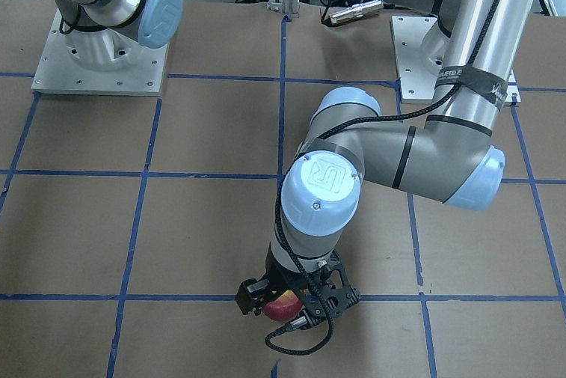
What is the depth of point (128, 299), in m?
0.840
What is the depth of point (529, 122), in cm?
106.5
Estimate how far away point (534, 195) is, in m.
0.980
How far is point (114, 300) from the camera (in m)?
0.836
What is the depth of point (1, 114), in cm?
101.7
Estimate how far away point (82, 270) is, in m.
0.862
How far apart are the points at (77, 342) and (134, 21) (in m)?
0.525
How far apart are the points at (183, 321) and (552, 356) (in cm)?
58.9
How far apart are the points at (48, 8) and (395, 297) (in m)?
0.986
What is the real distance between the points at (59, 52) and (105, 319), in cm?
60.7
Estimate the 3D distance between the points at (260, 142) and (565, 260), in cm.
59.3
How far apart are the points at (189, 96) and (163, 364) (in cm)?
54.0
